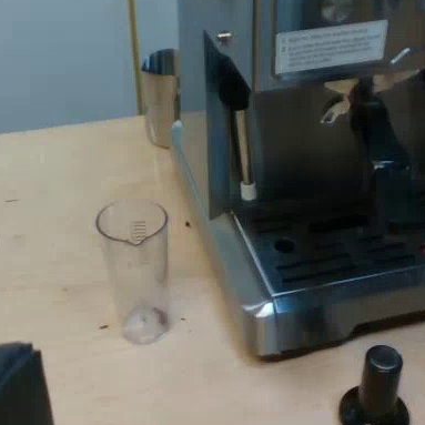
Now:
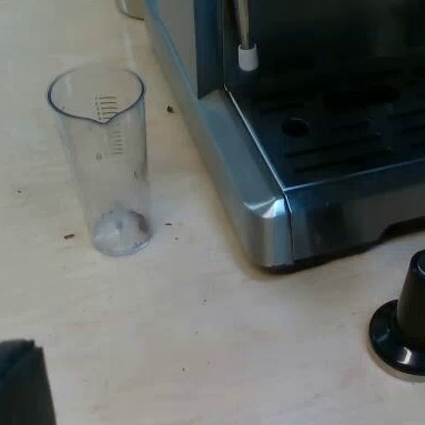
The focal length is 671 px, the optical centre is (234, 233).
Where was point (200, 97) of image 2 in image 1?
[211, 218]
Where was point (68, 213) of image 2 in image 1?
[103, 308]
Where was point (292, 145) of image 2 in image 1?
[281, 260]
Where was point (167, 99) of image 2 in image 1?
[185, 216]
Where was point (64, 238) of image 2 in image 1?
[100, 328]
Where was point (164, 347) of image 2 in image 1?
[175, 419]
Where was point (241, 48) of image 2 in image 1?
[243, 183]
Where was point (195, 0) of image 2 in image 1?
[209, 148]
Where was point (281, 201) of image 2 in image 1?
[270, 304]
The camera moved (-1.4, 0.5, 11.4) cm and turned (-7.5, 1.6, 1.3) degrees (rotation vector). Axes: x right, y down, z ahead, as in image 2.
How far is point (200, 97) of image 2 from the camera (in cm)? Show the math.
In image 1: (211, 218)
Lens distortion: small
With the camera's turn undone = (211, 218) rotated by (7.5, -1.6, -1.3) degrees = (190, 130)
Parallax in y = 130 − 97 = 33 px
Pixels from centre = 130 − 233 = -103 px
Depth = (focal length × move down − pixels from centre × move ahead) ÷ parallax = (671 × 0.5 − (-103) × 11.4) ÷ 33 = (335.5 − (-1174.2)) ÷ 33 = 1509.7 ÷ 33 = 45.7 cm
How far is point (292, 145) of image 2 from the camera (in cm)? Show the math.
In image 1: (281, 260)
Lens distortion: small
With the camera's turn undone = (281, 260) rotated by (7.5, -1.6, -1.3) degrees = (262, 171)
Parallax in x = 262 − 292 = -30 px
Pixels from centre = 262 − 234 = 28 px
Depth = (focal length × move right − pixels from centre × move ahead) ÷ parallax = (671 × (-1.4) − 28 × 11.4) ÷ (-30) = (-939.4 − 319.2) ÷ (-30) = -1258.6 ÷ (-30) = 42.0 cm
